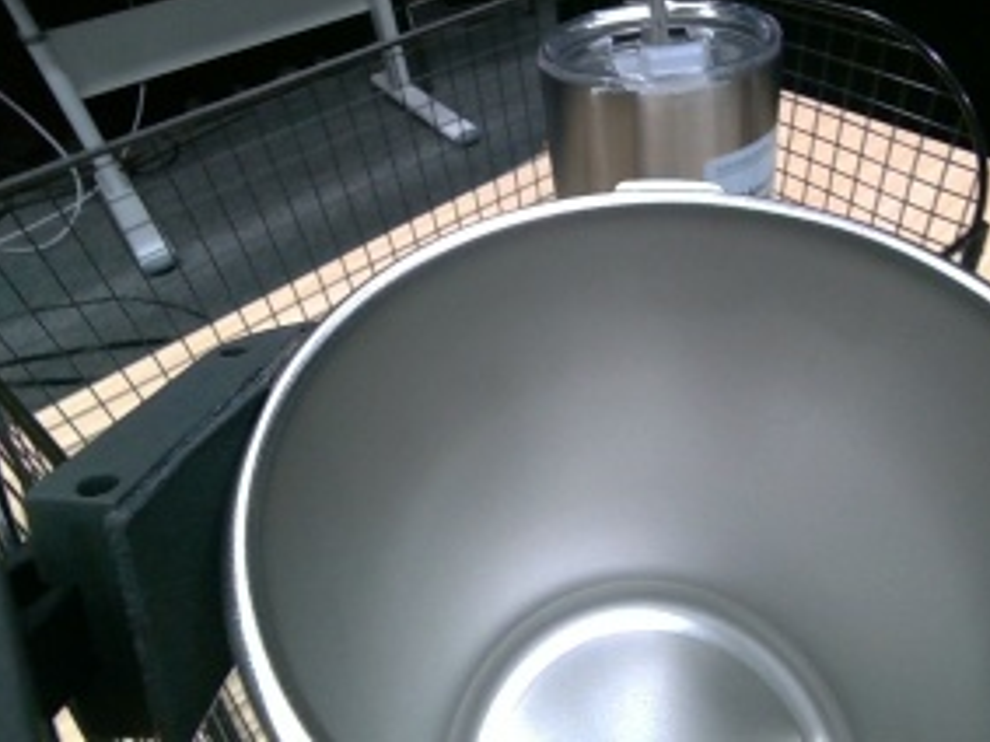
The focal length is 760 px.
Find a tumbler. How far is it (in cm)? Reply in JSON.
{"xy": [662, 96], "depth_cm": 23.8}
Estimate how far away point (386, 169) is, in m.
1.732
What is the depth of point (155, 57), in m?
1.711
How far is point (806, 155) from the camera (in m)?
0.540
